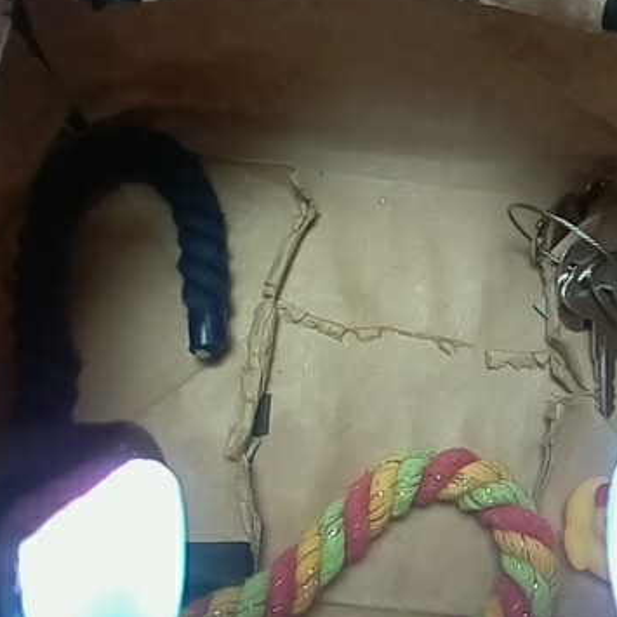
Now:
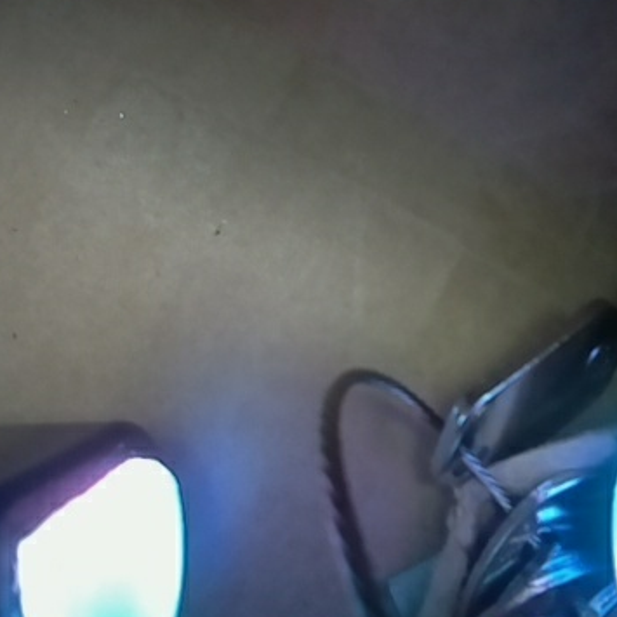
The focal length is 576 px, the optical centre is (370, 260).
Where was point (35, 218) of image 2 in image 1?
[388, 230]
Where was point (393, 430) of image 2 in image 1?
[514, 258]
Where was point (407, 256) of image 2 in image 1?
[497, 206]
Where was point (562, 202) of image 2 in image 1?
[539, 172]
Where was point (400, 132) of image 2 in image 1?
[480, 170]
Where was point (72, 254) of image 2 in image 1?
[402, 237]
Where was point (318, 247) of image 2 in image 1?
[469, 212]
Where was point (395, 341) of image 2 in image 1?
[504, 232]
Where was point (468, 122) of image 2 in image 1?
[499, 159]
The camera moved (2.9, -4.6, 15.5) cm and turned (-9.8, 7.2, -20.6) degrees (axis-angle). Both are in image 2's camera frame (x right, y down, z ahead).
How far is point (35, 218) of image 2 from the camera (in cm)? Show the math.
Match in image 1: (388, 230)
Lens distortion: too large to triangulate
Depth ≈ 6.5 cm
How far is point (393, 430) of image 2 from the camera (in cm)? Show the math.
Match in image 1: (514, 258)
Lens distortion: small
With the camera's turn undone = (514, 258) rotated by (9.8, -7.2, 20.6) degrees = (450, 199)
Parallax in y = 199 - 430 = -231 px
Pixels from centre = 199 - 260 = -61 px
Depth = (focal length · move down - pixels from centre · move ahead) / parallax = (576 · (-4.6) - (-61) · 15.5) / (-231) = (-2649.6 - (-945.5)) / (-231) = -1704.1 / (-231) = 7.4 cm
